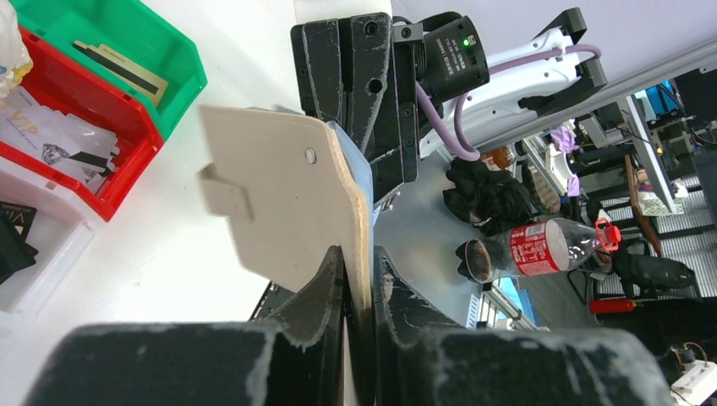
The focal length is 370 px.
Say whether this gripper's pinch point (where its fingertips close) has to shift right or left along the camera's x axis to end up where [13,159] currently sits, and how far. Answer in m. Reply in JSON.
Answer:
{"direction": "left", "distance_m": 0.306}

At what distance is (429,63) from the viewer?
0.279 metres

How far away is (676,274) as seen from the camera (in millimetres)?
3352

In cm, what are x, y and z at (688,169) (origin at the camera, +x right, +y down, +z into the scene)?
(322.8, -34.5, 360.4)

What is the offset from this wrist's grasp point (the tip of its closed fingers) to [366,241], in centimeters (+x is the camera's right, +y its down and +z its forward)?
(0.3, -0.7, -3.8)

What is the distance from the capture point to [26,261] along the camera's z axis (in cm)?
35.2

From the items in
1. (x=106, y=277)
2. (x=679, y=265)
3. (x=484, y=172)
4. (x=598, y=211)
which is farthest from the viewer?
(x=598, y=211)

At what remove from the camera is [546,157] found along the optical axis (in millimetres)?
1480

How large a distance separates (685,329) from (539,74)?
4.473 m

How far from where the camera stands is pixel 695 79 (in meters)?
0.811

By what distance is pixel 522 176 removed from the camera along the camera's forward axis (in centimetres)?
150.0

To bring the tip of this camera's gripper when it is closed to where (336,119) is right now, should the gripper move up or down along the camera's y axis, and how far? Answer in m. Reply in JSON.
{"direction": "up", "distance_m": 0.063}

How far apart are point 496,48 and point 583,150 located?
0.888m

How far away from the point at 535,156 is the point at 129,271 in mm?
1403

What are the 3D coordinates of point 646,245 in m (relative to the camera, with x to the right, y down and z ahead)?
(2.761, 0.406, 3.544)

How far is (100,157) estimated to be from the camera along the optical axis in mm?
422

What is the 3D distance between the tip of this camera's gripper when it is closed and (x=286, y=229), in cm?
3.5

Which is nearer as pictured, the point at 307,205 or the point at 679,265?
the point at 307,205

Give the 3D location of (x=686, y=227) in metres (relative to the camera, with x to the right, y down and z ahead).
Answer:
(3.214, 0.236, 3.607)

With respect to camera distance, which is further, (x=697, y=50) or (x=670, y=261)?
(x=670, y=261)

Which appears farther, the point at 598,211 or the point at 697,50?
the point at 598,211

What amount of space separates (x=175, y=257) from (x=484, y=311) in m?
0.725

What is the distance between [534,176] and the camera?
1.479m

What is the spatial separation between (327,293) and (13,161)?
1.244ft

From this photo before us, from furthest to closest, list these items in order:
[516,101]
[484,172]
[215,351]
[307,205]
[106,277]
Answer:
[484,172], [516,101], [106,277], [307,205], [215,351]

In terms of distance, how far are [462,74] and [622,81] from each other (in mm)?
661

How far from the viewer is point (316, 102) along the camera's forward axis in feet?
0.652
